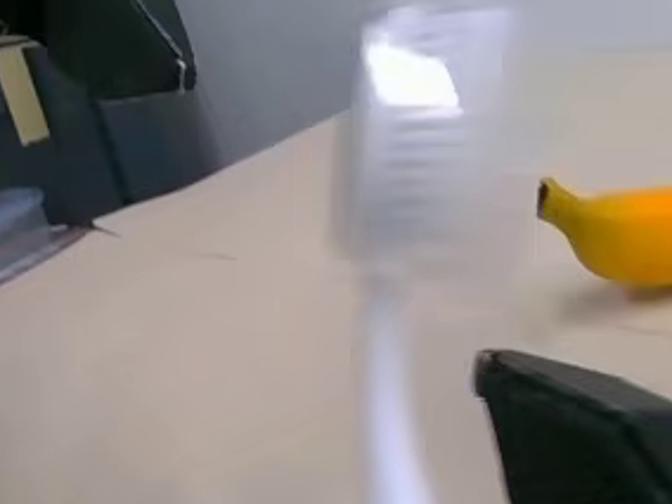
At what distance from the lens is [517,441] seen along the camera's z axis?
96 millimetres

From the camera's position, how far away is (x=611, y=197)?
353 millimetres

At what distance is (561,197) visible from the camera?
34.9 cm

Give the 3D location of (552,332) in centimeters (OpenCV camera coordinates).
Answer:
(8.1, 3.1, 37.0)

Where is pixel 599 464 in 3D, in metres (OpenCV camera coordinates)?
(0.021, 0.017, 0.077)

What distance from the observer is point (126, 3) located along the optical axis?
19.4 cm

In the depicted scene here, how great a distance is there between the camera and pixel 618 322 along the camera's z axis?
36.7cm

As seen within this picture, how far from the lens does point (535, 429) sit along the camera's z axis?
9.1 cm

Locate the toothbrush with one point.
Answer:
(396, 363)

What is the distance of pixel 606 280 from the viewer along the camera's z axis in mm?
400

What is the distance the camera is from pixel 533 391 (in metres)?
0.09
